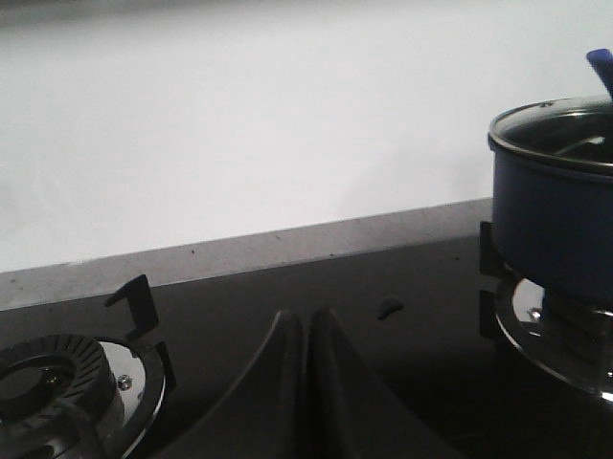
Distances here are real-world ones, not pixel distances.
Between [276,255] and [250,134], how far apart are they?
0.14 metres

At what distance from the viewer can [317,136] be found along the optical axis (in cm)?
54.4

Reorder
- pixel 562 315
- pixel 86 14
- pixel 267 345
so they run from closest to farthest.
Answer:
1. pixel 267 345
2. pixel 562 315
3. pixel 86 14

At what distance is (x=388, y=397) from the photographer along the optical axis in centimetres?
7.6

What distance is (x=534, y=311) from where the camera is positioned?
0.37 meters

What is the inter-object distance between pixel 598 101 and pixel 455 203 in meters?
0.25

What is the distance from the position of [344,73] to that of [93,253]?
36.5 centimetres

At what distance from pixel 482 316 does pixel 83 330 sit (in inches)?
13.83

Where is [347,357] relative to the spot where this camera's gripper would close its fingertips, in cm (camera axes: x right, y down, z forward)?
(0.8, -0.6, -2.8)

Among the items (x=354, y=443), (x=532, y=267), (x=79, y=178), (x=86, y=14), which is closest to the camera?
(x=354, y=443)

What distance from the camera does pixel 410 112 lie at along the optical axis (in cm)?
54.6

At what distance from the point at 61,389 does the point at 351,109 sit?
38.5 centimetres

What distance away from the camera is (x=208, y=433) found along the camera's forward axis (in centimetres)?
6.4

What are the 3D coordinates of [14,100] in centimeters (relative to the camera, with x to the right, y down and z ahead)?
(-30.2, -11.3, 49.3)

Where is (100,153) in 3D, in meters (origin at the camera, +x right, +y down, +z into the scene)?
(-0.228, -0.063, 0.524)

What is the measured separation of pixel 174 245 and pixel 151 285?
90mm

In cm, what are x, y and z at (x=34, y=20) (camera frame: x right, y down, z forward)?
(-26.7, -18.6, 46.6)

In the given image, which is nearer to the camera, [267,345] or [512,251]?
[267,345]

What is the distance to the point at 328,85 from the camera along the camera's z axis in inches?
20.55

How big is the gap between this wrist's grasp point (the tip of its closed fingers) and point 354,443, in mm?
54

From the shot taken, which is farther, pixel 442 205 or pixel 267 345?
pixel 442 205

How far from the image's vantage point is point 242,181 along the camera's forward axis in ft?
1.82

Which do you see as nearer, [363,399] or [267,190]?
[363,399]

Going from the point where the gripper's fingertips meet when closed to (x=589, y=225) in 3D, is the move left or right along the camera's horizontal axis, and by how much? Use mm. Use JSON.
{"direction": "right", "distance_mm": 157}

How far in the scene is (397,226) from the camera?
55.9 cm

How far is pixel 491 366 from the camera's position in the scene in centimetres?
33.3

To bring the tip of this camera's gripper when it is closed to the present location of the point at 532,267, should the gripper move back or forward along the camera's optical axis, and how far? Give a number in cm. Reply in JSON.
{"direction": "forward", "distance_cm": 18.9}
